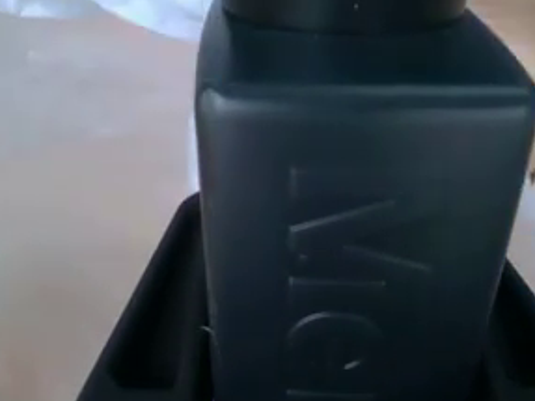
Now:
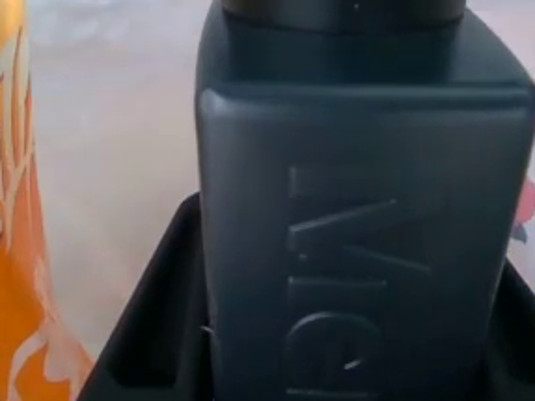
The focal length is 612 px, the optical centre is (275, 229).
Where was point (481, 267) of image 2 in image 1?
on the gripper
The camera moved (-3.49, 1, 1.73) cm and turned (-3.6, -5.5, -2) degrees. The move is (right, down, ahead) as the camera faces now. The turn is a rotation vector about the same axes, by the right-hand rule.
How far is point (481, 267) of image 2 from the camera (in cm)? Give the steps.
In image 1: it moves with the camera, so can't triangulate
Estimated depth ≈ 6.9 cm
